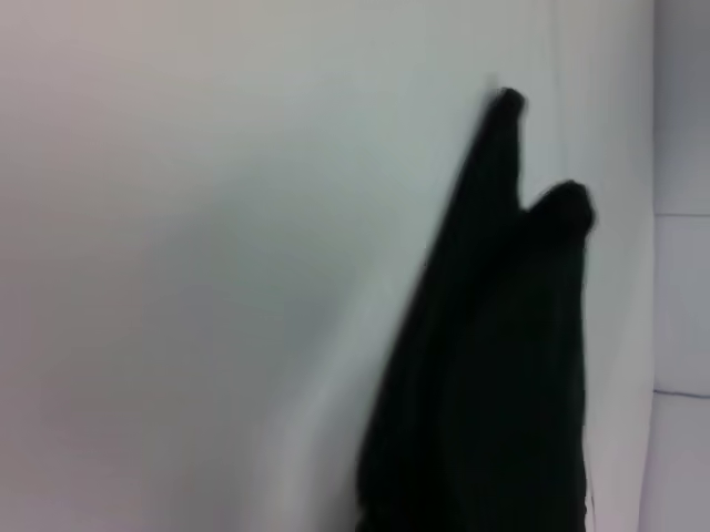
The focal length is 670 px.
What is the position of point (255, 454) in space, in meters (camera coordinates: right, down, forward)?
(-0.019, 0.038, 0.141)

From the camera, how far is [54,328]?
0.318 feet

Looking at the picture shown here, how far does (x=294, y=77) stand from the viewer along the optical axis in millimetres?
146

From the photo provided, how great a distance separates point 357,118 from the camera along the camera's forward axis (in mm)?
173

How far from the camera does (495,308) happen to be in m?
0.261

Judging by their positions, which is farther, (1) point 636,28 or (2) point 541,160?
(1) point 636,28

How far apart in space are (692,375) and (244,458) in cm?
122.6

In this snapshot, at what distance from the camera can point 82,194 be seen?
100mm

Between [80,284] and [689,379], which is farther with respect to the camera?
[689,379]

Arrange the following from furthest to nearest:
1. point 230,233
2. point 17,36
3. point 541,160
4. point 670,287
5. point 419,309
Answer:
point 670,287
point 541,160
point 419,309
point 230,233
point 17,36

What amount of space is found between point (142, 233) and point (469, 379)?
160 millimetres

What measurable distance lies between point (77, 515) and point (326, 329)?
7.6cm

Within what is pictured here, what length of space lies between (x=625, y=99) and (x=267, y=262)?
0.593m

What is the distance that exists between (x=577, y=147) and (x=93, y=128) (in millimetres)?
399

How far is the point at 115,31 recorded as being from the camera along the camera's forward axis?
0.102 meters

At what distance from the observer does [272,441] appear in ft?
0.480

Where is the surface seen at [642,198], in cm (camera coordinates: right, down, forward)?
(36.7, -8.9, 84.7)

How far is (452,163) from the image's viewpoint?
0.239m

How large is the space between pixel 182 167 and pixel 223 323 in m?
0.031

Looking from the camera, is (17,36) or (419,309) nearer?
(17,36)

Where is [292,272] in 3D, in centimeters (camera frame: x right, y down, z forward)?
(-1.2, 0.0, 15.0)

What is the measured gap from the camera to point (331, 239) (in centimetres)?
16.5

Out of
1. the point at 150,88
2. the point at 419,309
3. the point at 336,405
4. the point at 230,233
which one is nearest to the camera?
the point at 150,88
